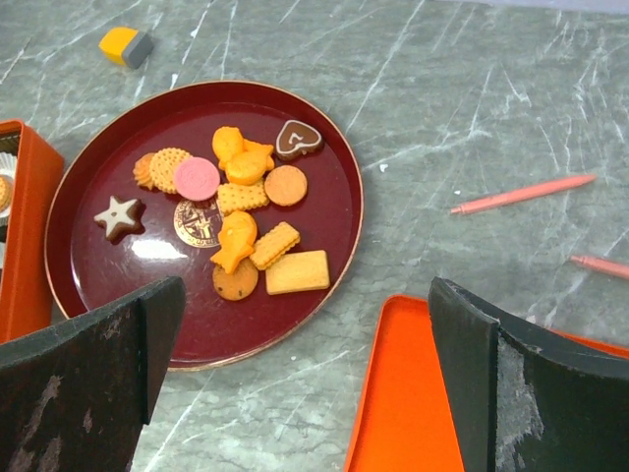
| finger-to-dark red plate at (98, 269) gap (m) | 0.329 |
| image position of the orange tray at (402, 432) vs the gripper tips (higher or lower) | lower |
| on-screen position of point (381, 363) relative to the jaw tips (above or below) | below |
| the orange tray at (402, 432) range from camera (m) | 0.329 |
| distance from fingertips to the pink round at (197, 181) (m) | 0.302 |
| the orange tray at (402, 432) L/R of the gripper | right |
